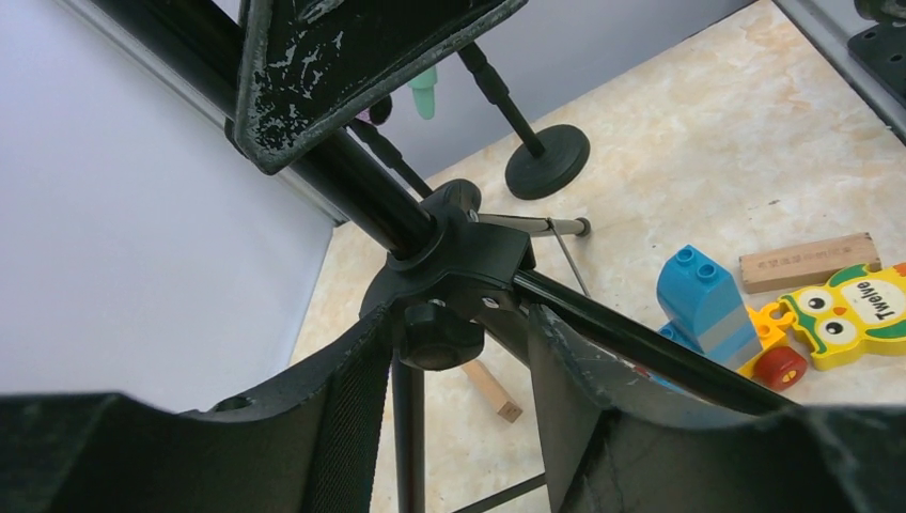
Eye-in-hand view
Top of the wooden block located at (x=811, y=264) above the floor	15 mm
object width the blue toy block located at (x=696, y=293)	39 mm
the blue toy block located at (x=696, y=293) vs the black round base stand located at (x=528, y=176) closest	The blue toy block
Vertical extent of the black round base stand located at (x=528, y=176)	18 mm
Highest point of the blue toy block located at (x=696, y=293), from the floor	116 mm
